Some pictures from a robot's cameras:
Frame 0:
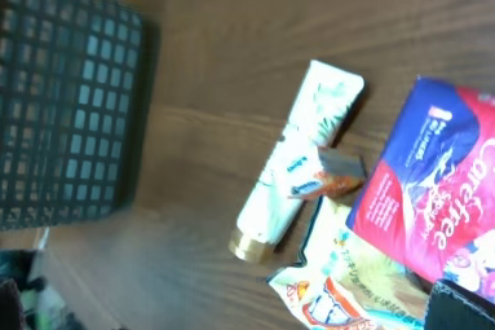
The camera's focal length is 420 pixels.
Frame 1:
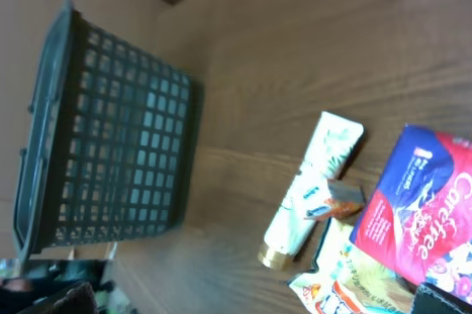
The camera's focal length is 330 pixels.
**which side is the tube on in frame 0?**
right

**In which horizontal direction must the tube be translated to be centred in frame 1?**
left

